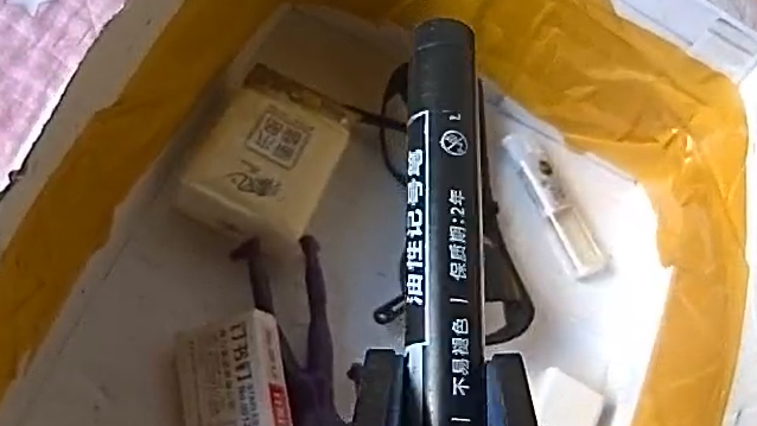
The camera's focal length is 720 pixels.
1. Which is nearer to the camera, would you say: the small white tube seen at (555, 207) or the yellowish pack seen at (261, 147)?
That's the yellowish pack.
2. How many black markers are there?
One
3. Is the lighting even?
No, the right side is much brighter and looks washed out.
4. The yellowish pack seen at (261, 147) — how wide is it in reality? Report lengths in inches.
Just about 2.1 inches.
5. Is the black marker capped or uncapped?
The end of the black marker in view is capped.
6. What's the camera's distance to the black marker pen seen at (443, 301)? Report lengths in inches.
Estimated at 4.6 inches.
